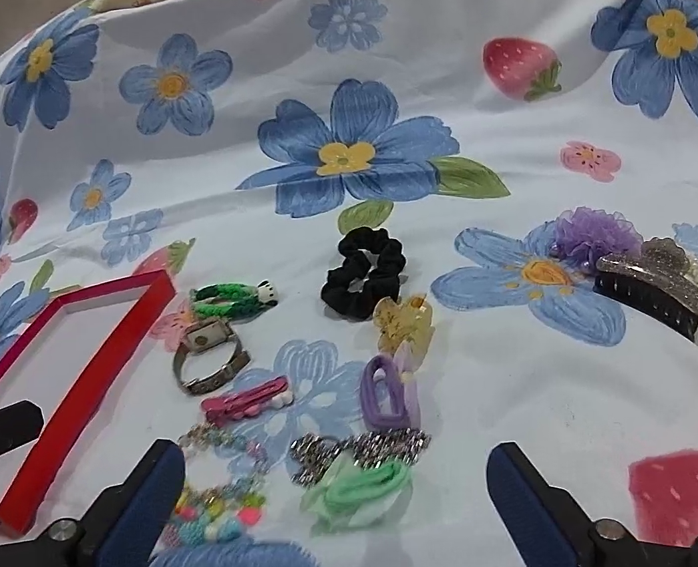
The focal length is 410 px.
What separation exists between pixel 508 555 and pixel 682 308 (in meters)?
0.201

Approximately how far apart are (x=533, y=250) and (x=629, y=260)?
0.088m

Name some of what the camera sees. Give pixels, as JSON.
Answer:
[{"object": "green hair tie", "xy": [364, 489]}, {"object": "silver chain", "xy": [359, 450]}, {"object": "purple flower tie", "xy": [596, 229]}, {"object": "bead bracelet", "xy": [218, 501]}]

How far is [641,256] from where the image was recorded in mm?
246

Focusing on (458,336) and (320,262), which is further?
(320,262)

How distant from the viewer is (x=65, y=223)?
59.4 cm

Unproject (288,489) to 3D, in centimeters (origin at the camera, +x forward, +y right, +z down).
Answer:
(19.6, -3.2, 10.8)

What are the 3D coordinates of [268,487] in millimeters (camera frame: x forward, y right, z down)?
(198, -43, 108)

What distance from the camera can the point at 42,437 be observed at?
0.709ft

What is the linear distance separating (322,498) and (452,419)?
84mm

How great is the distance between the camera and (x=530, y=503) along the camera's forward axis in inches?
3.05

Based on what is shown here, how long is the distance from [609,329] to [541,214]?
173 millimetres

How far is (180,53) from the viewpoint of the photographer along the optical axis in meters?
0.519

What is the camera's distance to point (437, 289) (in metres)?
0.291

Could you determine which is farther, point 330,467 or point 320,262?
point 320,262

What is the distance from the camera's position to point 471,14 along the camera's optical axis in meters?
0.473

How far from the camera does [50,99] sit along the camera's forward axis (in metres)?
0.526
